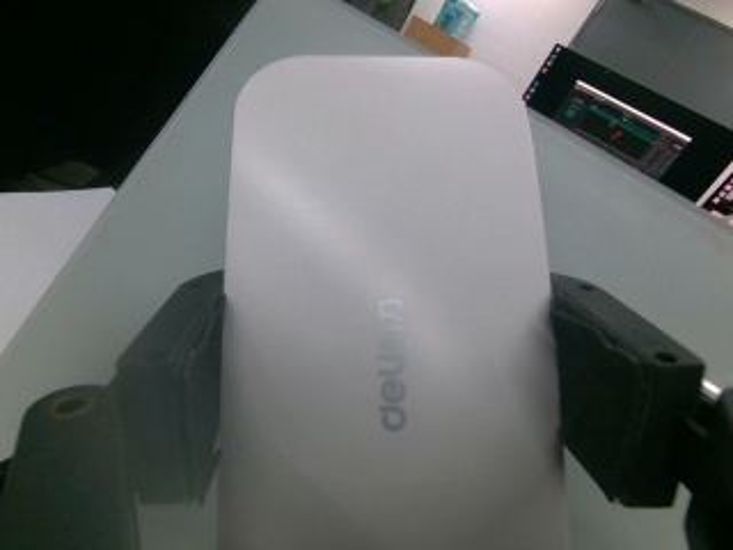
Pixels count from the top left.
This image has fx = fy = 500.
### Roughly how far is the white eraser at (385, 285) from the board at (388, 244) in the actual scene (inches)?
The distance separating the white eraser at (385, 285) and the board at (388, 244) is roughly 0.3 in.

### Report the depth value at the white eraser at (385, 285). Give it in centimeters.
The white eraser at (385, 285) is at a depth of 8.9 cm.

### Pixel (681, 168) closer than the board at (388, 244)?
no

